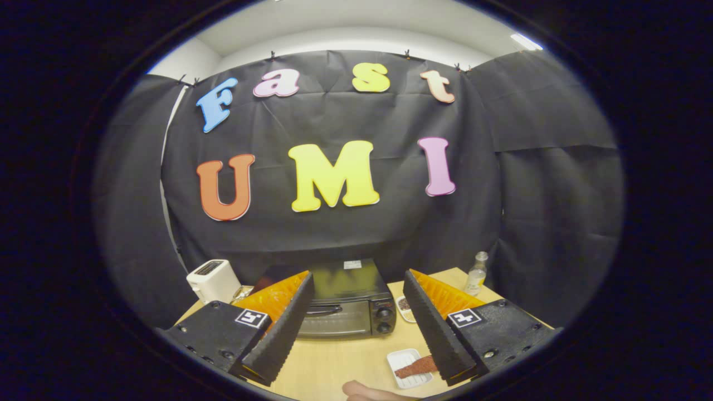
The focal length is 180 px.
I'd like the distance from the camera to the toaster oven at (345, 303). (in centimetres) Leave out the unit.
30.5

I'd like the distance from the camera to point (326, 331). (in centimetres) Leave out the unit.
33.2

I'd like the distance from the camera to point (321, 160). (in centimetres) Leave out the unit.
69.3

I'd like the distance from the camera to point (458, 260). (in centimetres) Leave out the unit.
80.2

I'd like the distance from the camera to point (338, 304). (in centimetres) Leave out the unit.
30.2

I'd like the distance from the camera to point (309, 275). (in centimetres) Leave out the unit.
13.4

